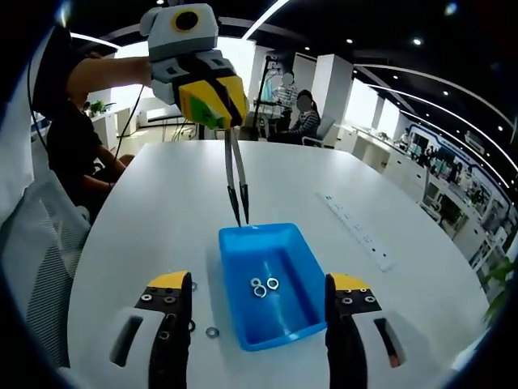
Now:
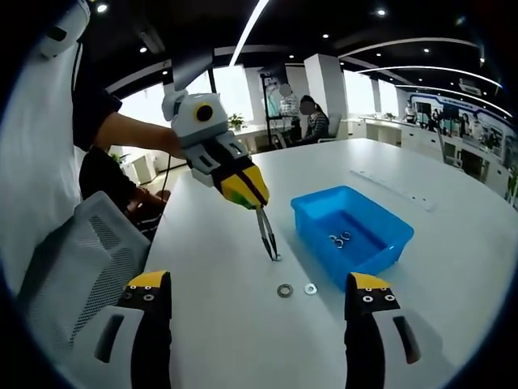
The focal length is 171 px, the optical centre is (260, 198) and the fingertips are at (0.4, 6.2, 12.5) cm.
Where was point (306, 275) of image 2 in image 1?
[212, 315]
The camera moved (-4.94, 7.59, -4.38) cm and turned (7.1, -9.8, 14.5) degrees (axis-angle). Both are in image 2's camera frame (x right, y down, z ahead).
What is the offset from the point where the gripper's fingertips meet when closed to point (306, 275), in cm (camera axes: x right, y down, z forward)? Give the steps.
Match in image 1: (212, 315)
Lens distortion: too large to triangulate
Depth: about 19.8 cm
Right of the camera: about 5.9 cm
Down from the camera: about 9.9 cm
Offset = (right, down, depth) - fingertips = (5.9, 9.9, 19.8) - (0.4, 6.2, 12.5) = (5.5, 3.7, 7.3) cm
Between the fingers? no
